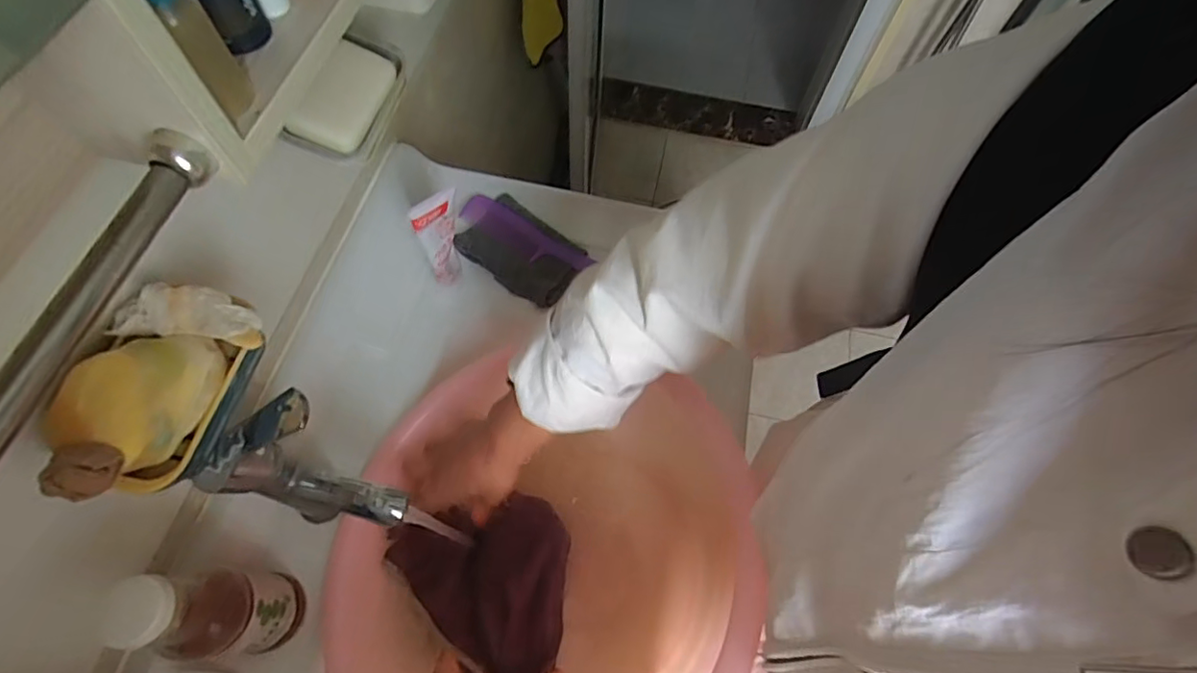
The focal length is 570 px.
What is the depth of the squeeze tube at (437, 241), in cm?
60.3
